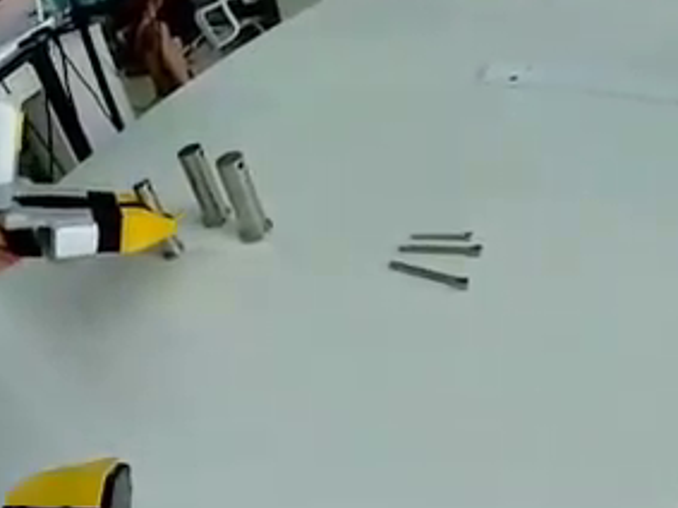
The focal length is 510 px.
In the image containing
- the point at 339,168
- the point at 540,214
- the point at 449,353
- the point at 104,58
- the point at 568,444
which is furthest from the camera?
the point at 104,58

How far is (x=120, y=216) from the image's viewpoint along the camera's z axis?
0.320 metres

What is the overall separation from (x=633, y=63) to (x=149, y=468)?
1.969 feet

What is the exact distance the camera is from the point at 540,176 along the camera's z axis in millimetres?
352

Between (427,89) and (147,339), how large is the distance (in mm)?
369

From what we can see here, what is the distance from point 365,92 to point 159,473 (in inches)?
17.12

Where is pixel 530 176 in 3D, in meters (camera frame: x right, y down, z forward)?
(0.141, -0.058, 0.355)

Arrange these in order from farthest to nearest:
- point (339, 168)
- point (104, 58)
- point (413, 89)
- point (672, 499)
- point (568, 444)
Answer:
point (104, 58), point (413, 89), point (339, 168), point (568, 444), point (672, 499)

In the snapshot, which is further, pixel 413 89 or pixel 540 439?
pixel 413 89

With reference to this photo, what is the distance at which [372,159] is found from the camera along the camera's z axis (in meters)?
0.419

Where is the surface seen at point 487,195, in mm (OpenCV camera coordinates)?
(105, -42, 349)

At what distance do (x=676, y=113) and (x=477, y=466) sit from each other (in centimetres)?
38.4

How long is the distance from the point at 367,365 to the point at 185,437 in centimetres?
10.4

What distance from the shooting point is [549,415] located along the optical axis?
8.33 inches

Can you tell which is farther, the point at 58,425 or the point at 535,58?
the point at 535,58

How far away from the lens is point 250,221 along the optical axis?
0.357 metres

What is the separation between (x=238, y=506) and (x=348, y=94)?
1.451 ft

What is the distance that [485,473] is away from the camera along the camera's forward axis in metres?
0.199

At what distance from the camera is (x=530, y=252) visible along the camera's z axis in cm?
29.6

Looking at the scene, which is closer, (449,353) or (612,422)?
(612,422)

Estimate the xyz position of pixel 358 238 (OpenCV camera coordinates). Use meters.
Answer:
(0.013, -0.010, 0.342)

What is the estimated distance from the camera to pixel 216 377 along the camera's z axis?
0.274 metres

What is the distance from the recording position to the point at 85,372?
299 millimetres
